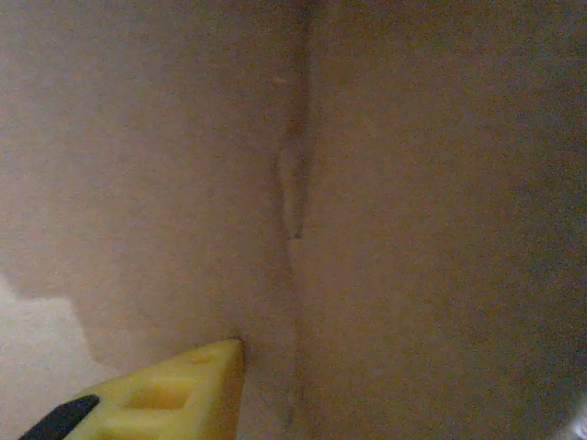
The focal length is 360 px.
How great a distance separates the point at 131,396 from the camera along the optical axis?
65 mm

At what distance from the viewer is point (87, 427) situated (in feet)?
0.184

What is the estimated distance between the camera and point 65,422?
0.188 feet

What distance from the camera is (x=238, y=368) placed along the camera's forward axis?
0.272 ft

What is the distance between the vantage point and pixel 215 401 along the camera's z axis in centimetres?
6.4

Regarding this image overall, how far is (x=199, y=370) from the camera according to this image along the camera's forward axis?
0.073 m

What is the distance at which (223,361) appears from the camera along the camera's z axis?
77 millimetres

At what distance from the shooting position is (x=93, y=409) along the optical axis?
61mm

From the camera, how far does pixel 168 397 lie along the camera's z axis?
0.073 m
